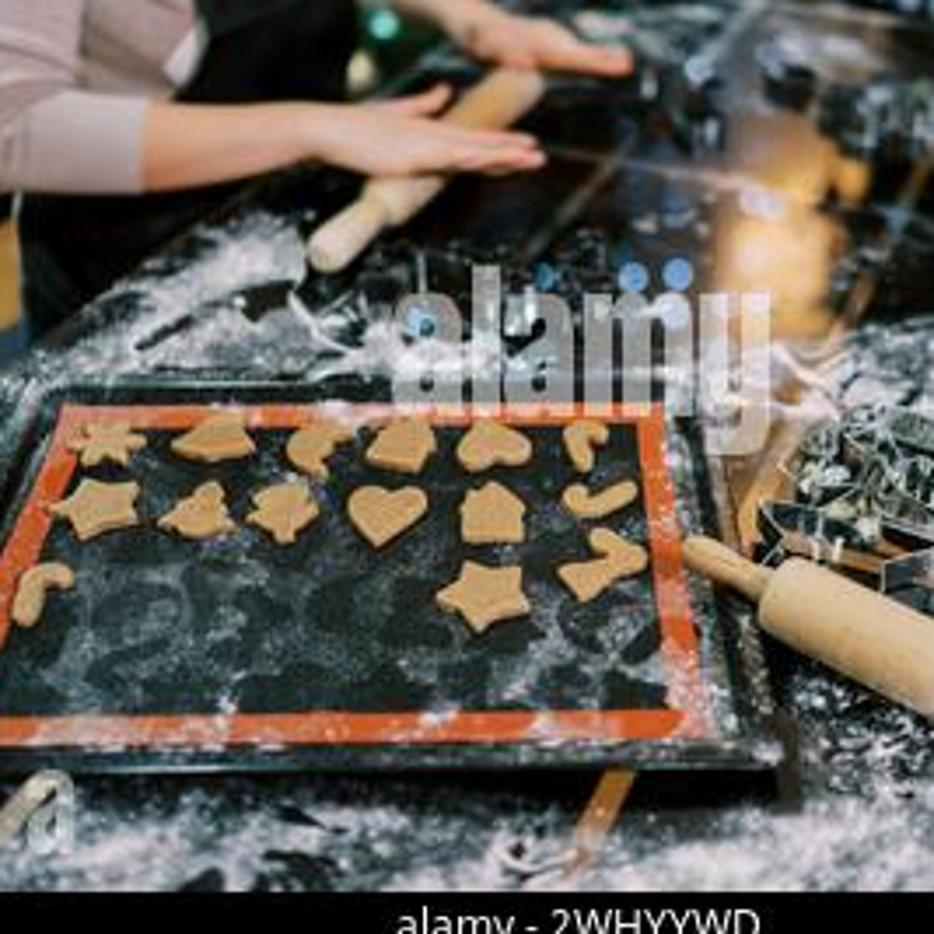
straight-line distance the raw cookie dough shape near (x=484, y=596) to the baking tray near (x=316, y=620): 9.1cm.
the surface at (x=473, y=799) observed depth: 88.5cm.
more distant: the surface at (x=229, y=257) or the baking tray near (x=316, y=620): The surface at (x=229, y=257).
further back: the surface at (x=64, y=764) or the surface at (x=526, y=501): The surface at (x=526, y=501).
